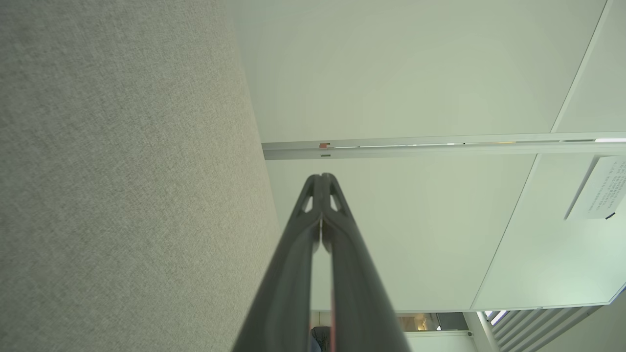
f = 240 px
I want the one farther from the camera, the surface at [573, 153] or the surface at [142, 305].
I'd go with the surface at [573, 153].
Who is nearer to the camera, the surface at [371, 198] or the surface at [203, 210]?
The surface at [203, 210] is closer.
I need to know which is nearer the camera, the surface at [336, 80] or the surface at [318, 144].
It looks like the surface at [336, 80] is nearer.
